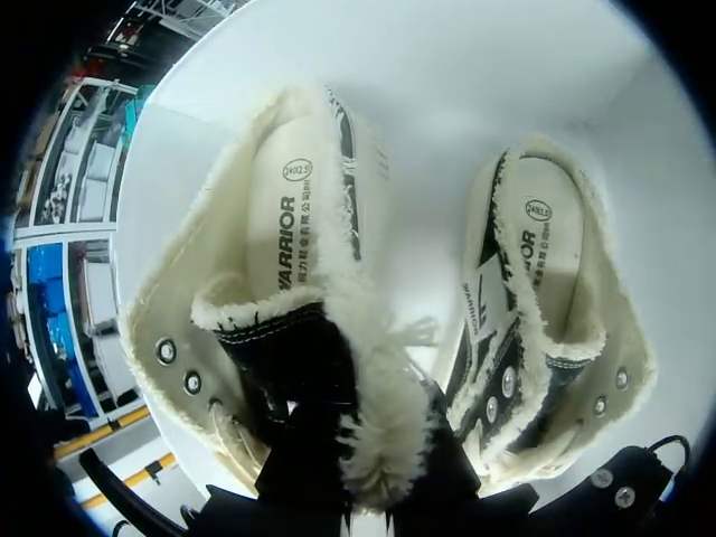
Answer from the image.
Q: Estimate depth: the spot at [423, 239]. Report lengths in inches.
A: 6.3 inches
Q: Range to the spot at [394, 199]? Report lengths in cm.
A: 16.2 centimetres
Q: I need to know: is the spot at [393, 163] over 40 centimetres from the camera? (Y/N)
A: N
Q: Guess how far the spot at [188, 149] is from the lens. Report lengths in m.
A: 0.099 metres
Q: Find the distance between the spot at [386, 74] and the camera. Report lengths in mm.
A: 98 millimetres
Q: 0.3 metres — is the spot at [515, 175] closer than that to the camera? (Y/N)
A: Y
